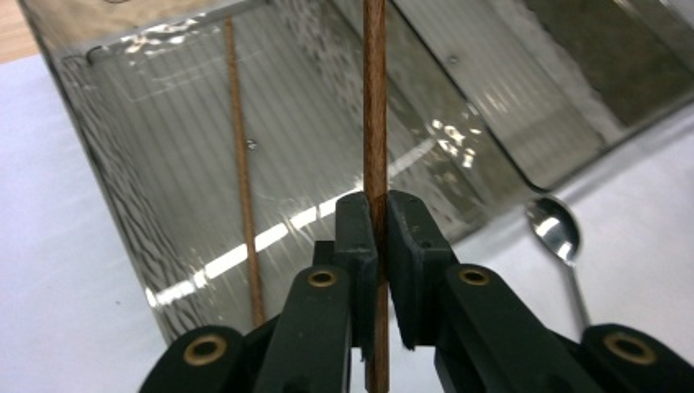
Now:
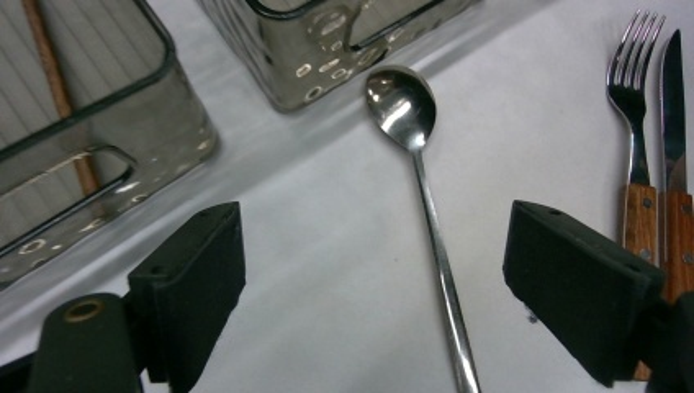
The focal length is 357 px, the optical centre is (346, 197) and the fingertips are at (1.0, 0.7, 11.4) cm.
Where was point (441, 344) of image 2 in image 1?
out of view
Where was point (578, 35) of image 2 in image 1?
[676, 179]
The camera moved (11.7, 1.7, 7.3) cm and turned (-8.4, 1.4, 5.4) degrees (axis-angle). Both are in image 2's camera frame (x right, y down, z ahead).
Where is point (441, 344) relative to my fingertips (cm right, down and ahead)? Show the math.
Same point in image 1: out of view, so can't triangulate
Estimated depth ≈ 17.1 cm
Right of the camera = (x - centre x) × depth / focal length = (441 - 346) × 17.1 / 357 = 4.6 cm
Down from the camera = (y - centre y) × depth / focal length = (344 - 197) × 17.1 / 357 = 7.0 cm
From the fingertips = (right, down, depth) - fingertips = (4.6, 7.0, 17.1) - (1.0, 0.7, 11.4) = (3.6, 6.3, 5.7) cm
If I closed now, would that point be between the fingertips? no
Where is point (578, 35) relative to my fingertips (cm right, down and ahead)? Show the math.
Same point in image 1: (676, 179)
Lens distortion: small
Without the rotation = (676, 179) rotated by (8.4, -1.4, -5.4) degrees = (662, 96)
Shift in x = 662 - 578 = 84 px
Pixels from centre = 662 - 346 = 316 px
Depth = (focal length × move right - pixels from centre × move ahead) / shift = (357 × 11.7 - 316 × 7.3) / 84 = (4176.9 - 2306.8) / 84 = 1870.1 / 84 = 22.3 cm
Right of the camera ≈ 14.7 cm
Down from the camera ≈ -10.3 cm
From the fingertips = (right, down, depth) - fingertips = (14.7, -10.3, 22.3) - (1.0, 0.7, 11.4) = (13.7, -11.0, 10.9) cm
If I closed now, would that point be between the fingertips? no
